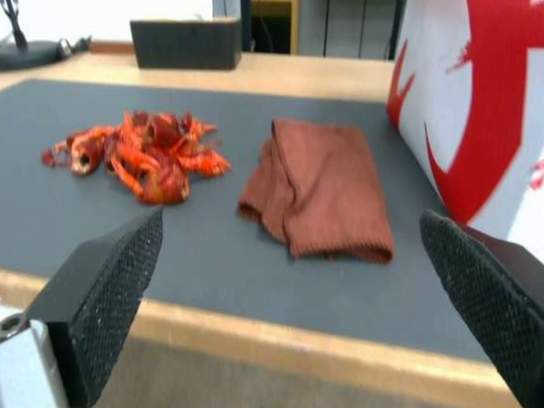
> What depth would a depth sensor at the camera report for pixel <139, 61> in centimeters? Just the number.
67.7
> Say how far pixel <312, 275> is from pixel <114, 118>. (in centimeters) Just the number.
38.7
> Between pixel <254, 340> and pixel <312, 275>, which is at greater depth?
pixel <312, 275>
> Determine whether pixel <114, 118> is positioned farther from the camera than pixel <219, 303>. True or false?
true
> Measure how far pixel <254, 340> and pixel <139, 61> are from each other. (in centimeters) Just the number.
62.8
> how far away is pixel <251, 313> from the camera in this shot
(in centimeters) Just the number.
22.5
